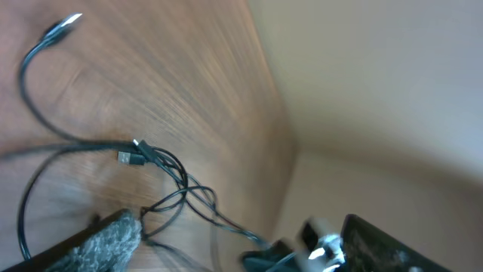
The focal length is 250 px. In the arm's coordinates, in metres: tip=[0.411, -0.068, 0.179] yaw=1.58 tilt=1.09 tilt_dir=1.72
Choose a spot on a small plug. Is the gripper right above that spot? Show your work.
Small plug: pixel (57, 31)
Going straight down, the gripper lands at: (10, 140)
Offset right in the image ≈ 0.048 m
Offset up in the image ≈ 0.080 m
Image right, in the arm's axes = (cos(yaw), sin(yaw)) = (cos(1.58), sin(1.58)) = (-0.009, 1.000)
Image up, in the arm's axes = (-sin(yaw), cos(yaw)) = (-1.000, -0.009)
Move = offset right * image right + offset up * image up = 0.048 * (-0.009, 1.000) + 0.080 * (-1.000, -0.009) = (-0.080, 0.047) m
Goal = tip + move = (0.411, -0.068) + (-0.080, 0.047) = (0.331, -0.021) m
Length of the move = sqrt((-0.080)^2 + 0.047^2) = 0.093 m
Lined up (within 0.02 m)? 0.093 >= 0.02, so no
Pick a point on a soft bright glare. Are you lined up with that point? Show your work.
Soft bright glare: pixel (319, 251)
Going straight down, the gripper lands at: (10, 140)
Offset right in the image ≈ 0.213 m
Offset up in the image ≈ -0.191 m
Image right, in the arm's axes = (cos(yaw), sin(yaw)) = (cos(1.58), sin(1.58)) = (-0.009, 1.000)
Image up, in the arm's axes = (-sin(yaw), cos(yaw)) = (-1.000, -0.009)
Move = offset right * image right + offset up * image up = 0.213 * (-0.009, 1.000) + (-0.191) * (-1.000, -0.009) = (0.189, 0.215) m
Goal = tip + move = (0.411, -0.068) + (0.189, 0.215) = (0.600, 0.147) m
Length of the move = sqrt(0.189^2 + 0.215^2) = 0.286 m
Lined up (within 0.02 m)? 0.286 >= 0.02, so no
